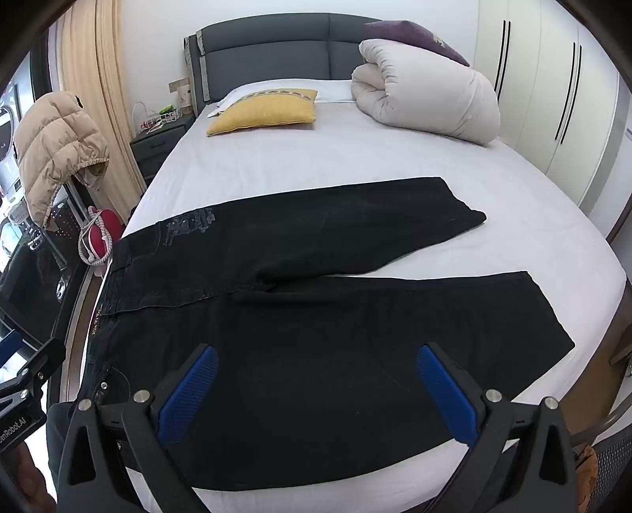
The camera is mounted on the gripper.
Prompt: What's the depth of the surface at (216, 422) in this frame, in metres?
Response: 0.209 metres

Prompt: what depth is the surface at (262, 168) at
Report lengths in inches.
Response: 21.9 inches

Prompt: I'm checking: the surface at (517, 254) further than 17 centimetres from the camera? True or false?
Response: true

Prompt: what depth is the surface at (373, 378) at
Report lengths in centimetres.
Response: 25.0 centimetres

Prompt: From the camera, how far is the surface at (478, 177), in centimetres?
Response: 58.1 centimetres

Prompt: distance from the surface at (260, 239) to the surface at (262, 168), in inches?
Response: 10.7 inches

